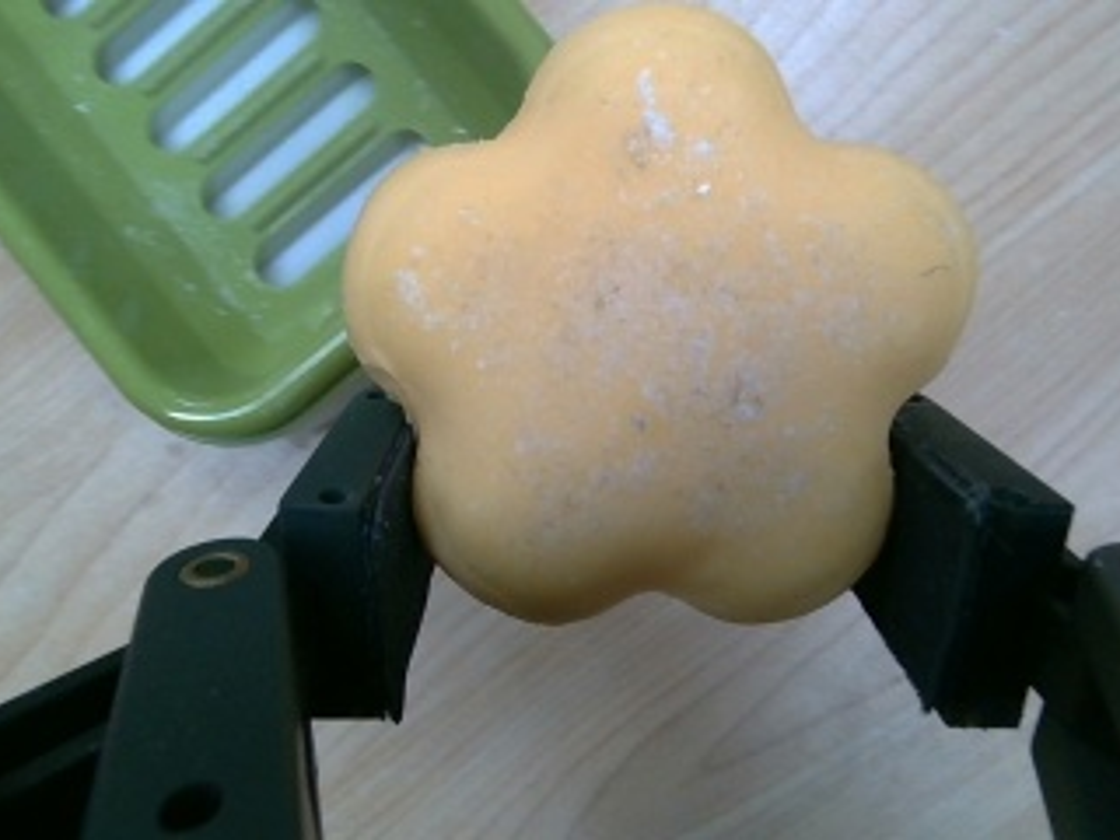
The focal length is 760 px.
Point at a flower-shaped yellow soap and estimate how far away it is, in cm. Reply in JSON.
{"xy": [663, 281], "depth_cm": 7.5}
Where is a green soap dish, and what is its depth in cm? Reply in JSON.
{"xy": [166, 138], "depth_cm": 15.3}
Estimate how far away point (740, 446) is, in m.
0.077
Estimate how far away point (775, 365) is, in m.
0.076
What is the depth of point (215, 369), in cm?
14.2
